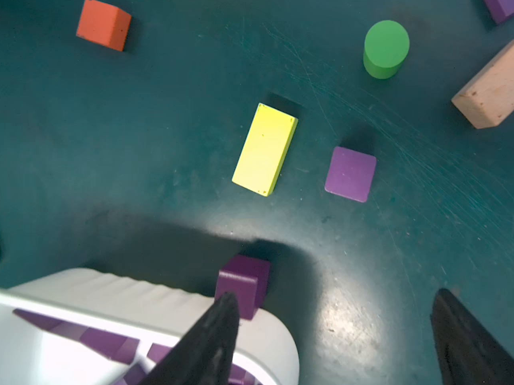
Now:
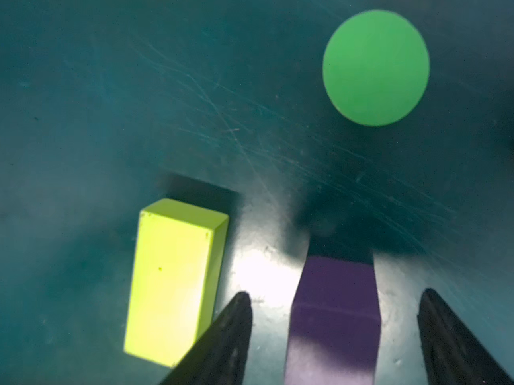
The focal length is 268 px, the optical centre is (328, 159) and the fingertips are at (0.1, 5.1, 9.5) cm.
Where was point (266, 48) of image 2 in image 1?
[332, 35]
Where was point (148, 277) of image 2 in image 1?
[255, 138]
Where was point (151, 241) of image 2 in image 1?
[261, 119]
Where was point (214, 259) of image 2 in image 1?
[290, 137]
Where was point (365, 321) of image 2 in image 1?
[367, 159]
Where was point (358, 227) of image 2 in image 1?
[367, 133]
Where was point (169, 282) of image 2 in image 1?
[265, 143]
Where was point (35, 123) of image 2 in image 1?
[201, 56]
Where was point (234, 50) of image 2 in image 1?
[316, 34]
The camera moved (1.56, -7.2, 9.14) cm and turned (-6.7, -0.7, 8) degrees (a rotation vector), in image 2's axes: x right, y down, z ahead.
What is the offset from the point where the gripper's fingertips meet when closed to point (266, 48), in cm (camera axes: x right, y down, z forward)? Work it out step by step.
In image 1: (332, 35)
Lens distortion: small, but non-square pixels can throw off triangulation
Depth by eye ≈ 10.4 cm
Right of the camera ≈ -2.4 cm
Down from the camera ≈ -4.0 cm
From the fingertips = (right, down, depth) - fingertips = (-2.4, -4.0, 10.4) - (0.1, 5.1, 9.5) = (-2.5, -9.1, 0.9) cm
Is that point where the fingertips would close? no
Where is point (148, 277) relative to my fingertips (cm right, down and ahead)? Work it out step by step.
In image 1: (255, 138)
Lens distortion: small
Corrected for the turn = (255, 138) rotated by (6.7, 0.7, -8) degrees = (253, 117)
Shift in y = 117 - 277 = -160 px
Pixels from centre = 117 - 159 = -42 px
Depth = (focal length × move down - pixels from centre × move ahead) / shift = (268 × (-7.2) - (-42) × 9.14) / (-160) = (-1929.6 - (-383.88)) / (-160) = -1545.72 / (-160) = 9.7 cm
Right of the camera ≈ -6.5 cm
Down from the camera ≈ 4.0 cm
From the fingertips = (right, down, depth) - fingertips = (-6.5, 4.0, 9.7) - (0.1, 5.1, 9.5) = (-6.6, -1.1, 0.2) cm
Is that point where the fingertips would close? no
